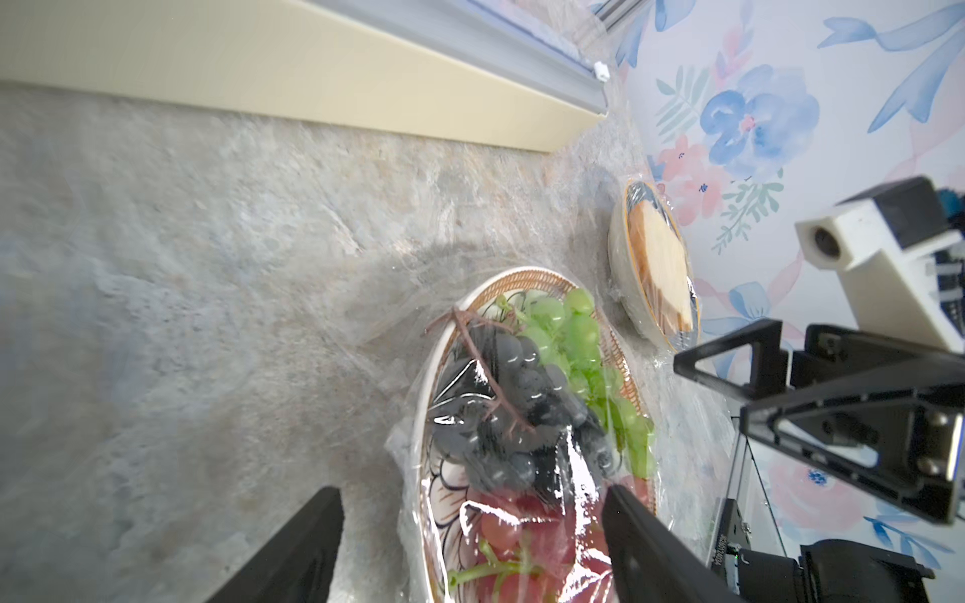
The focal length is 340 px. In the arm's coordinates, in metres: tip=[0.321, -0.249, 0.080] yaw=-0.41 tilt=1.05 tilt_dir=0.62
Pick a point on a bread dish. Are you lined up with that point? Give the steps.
Bread dish: at (626, 272)
Where the gripper would land if lowered straight down: (423, 489)
Offset right in the picture ≈ 0.237 m
Offset up in the picture ≈ 0.161 m
Picture right, in the arm's axes = (cos(yaw), sin(yaw)) = (cos(-0.41), sin(-0.41)) = (0.917, -0.399)
Picture up, in the arm's axes = (-sin(yaw), cos(yaw)) = (0.399, 0.917)
Move = offset right × picture right + offset up × picture up = 0.237 × (0.917, -0.399) + 0.161 × (0.399, 0.917) = (0.282, 0.053) m
Target = tip + move = (0.321, -0.249) + (0.282, 0.053) = (0.603, -0.196) m
Length of the move = √(0.282² + 0.053²) = 0.287 m
Lined up (within 0.02 m)? 0.287 ≥ 0.02, so no
